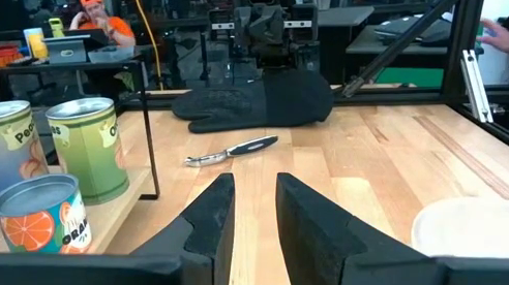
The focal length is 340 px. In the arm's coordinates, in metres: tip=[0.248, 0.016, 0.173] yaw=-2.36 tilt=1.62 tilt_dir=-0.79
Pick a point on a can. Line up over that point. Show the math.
Can: at (38, 206)
Going straight down, the gripper lands: below the image
Offset right in the image: about -0.156 m
Offset up in the image: about 0.127 m
Image right, in the arm's axes = (cos(yaw), sin(yaw)) = (cos(-2.36), sin(-2.36)) = (-0.710, -0.704)
Image up, in the arm's axes = (-sin(yaw), cos(yaw)) = (0.704, -0.710)
Move = offset right * image right + offset up * image up = -0.156 * (-0.710, -0.704) + 0.127 * (0.704, -0.710) = (0.200, 0.020) m
Target = tip + move = (0.248, 0.016) + (0.200, 0.020) = (0.448, 0.036) m
Distance to move = sqrt(0.200^2 + 0.020^2) = 0.201 m
Lined up to begin with (within 0.02 m)? 0.201 >= 0.02, so no
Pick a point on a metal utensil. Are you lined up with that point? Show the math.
Metal utensil: at (255, 145)
Going straight down, the gripper lands: below the image
Offset right in the image: about 0.034 m
Offset up in the image: about 0.414 m
Image right, in the arm's axes = (cos(yaw), sin(yaw)) = (cos(-2.36), sin(-2.36)) = (-0.710, -0.704)
Image up, in the arm's axes = (-sin(yaw), cos(yaw)) = (0.704, -0.710)
Move = offset right * image right + offset up * image up = 0.034 * (-0.710, -0.704) + 0.414 * (0.704, -0.710) = (0.267, -0.318) m
Target = tip + move = (0.248, 0.016) + (0.267, -0.318) = (0.515, -0.302) m
Distance to move = sqrt(0.267^2 + (-0.318)^2) = 0.415 m
Lined up (within 0.02 m)? 0.415 >= 0.02, so no
